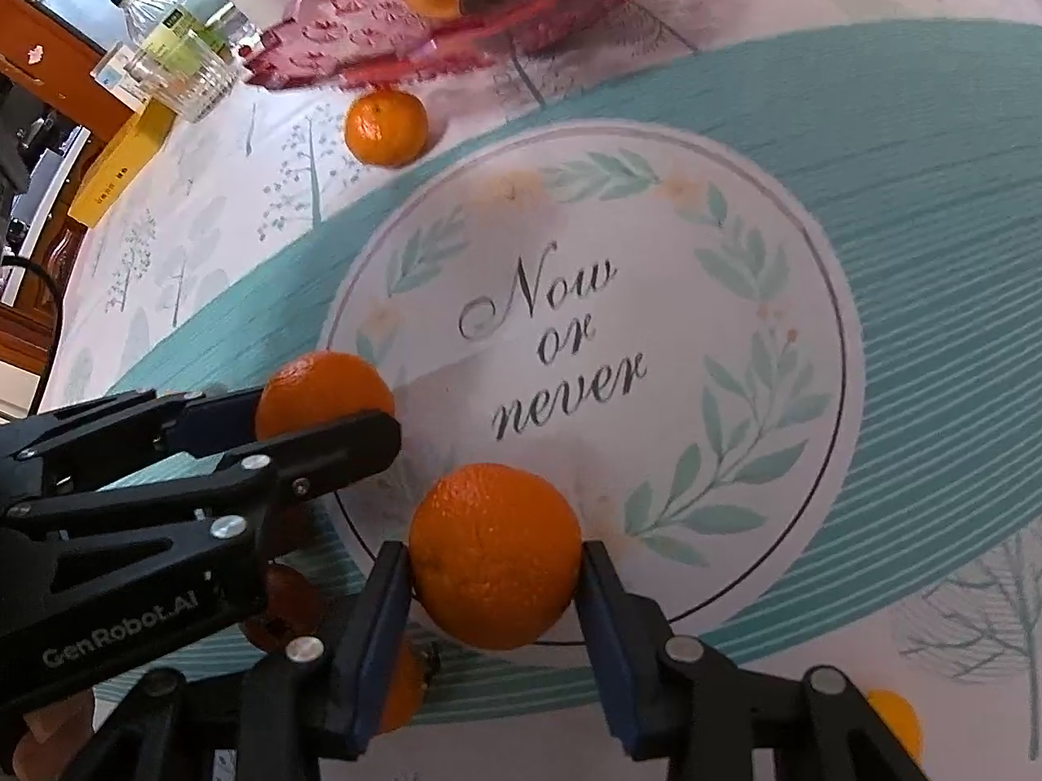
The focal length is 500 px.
- Which is nearer the left edge of the frame, the small orange fruit at pixel column 492, row 534 or the round orange citrus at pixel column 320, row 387?
= the round orange citrus
- If a curtain were drawn across the photo starting from the right edge, would the round orange citrus be hidden before the centre is?
= no
- Turn the image upside down: which of the round orange citrus or the small orange fruit at pixel column 492, row 534 would now appear higher?
= the small orange fruit
- If the photo is trimmed a little at a time from the bottom, which of the small orange fruit at pixel column 492, row 534 or the round orange citrus gets cut off first?
= the small orange fruit
